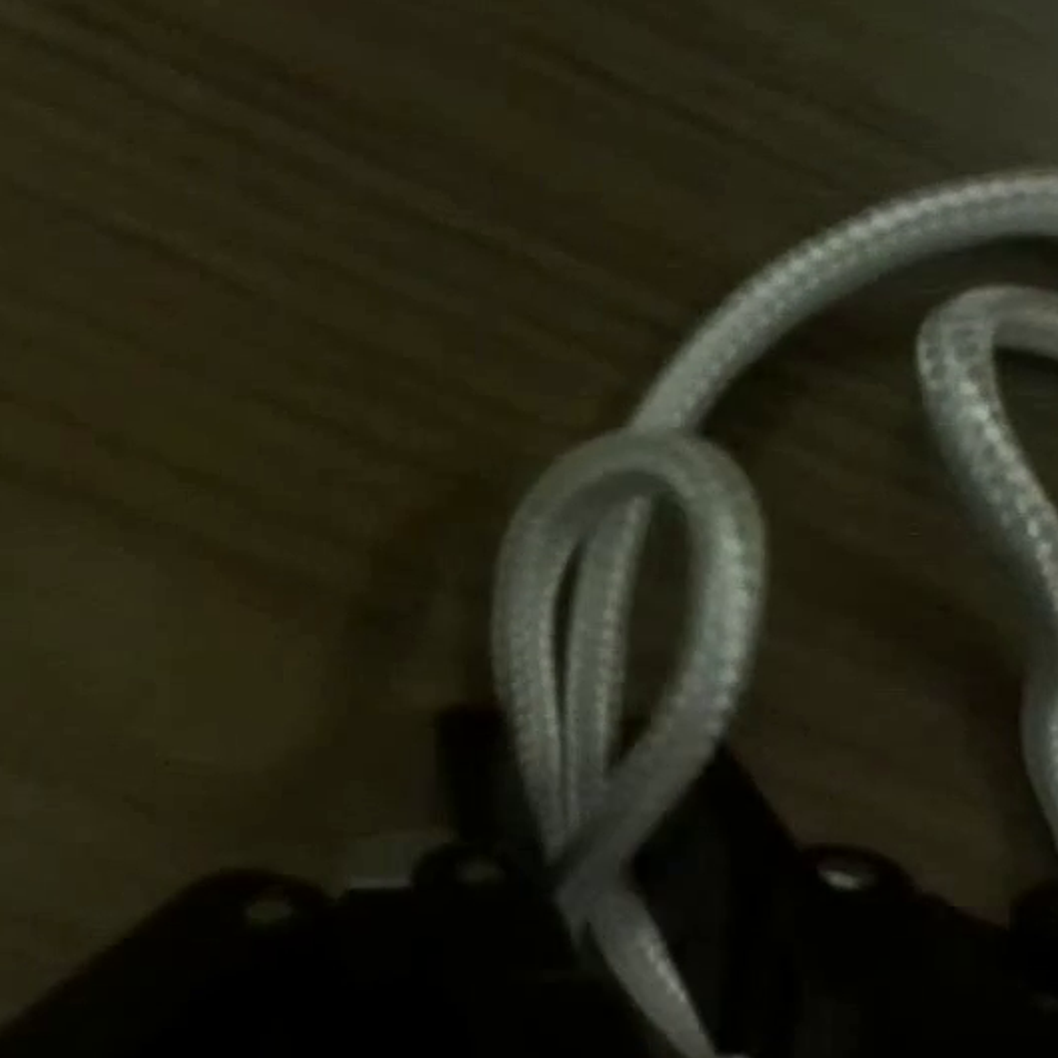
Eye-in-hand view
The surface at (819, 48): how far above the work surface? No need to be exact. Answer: It's 0 millimetres up.
